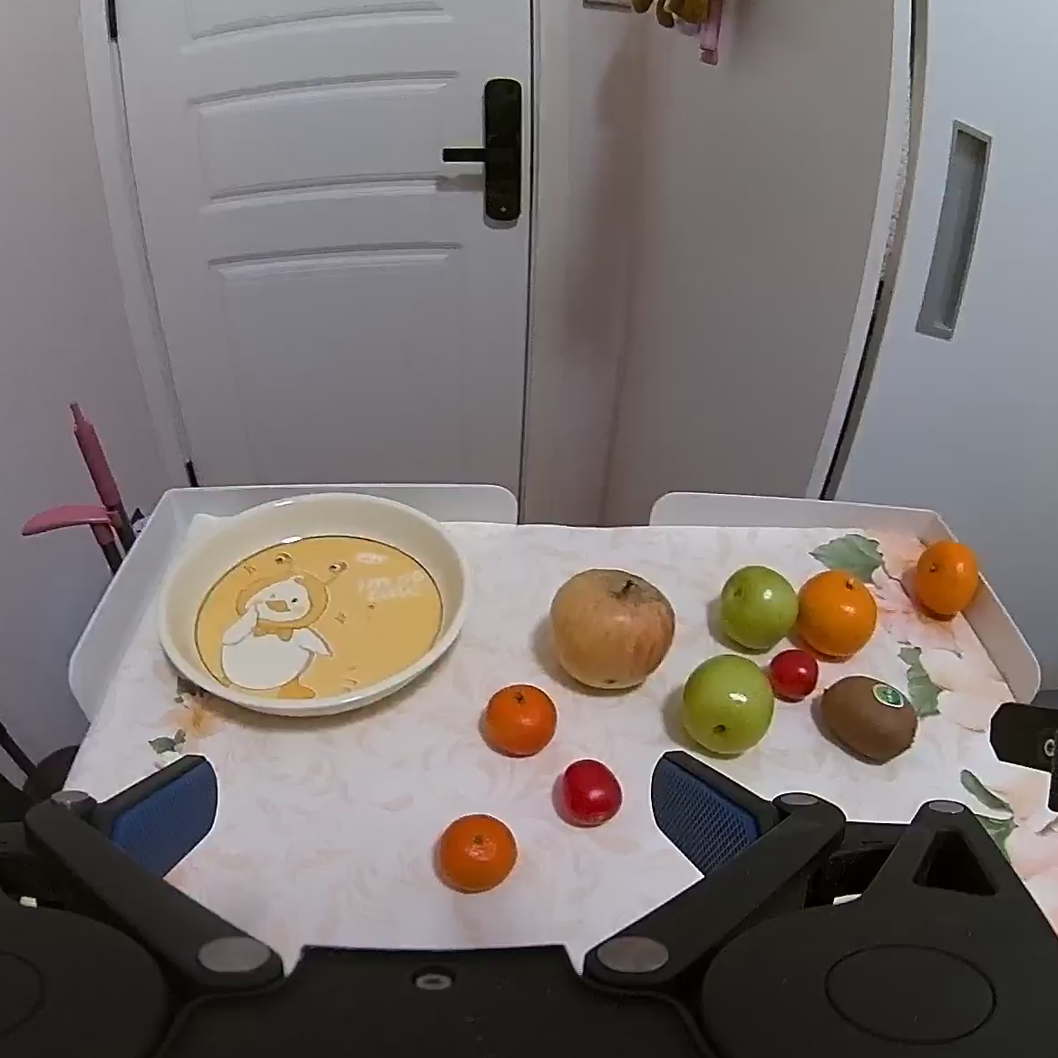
Operator: Suppose a robot drags the kiwi a little to the right. Relative to the image, is that toward the centre or away from the centre?
(A) away from the centre (B) toward the centre
Robot: A
Operator: Held up as a printed transparency and seen from its printed side, which side of the red fruit at (x=589, y=791) would the kiwi be on, left or right?
(A) left (B) right
Robot: B
